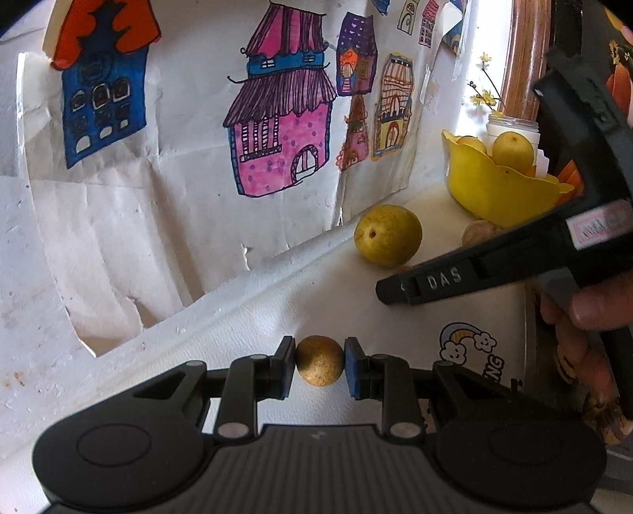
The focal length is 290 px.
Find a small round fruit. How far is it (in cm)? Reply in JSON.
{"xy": [319, 365], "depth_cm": 13.7}
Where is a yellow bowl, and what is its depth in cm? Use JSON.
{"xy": [491, 189], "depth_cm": 32.1}
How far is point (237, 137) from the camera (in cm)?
13.1
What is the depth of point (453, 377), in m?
0.084
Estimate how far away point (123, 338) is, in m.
0.096
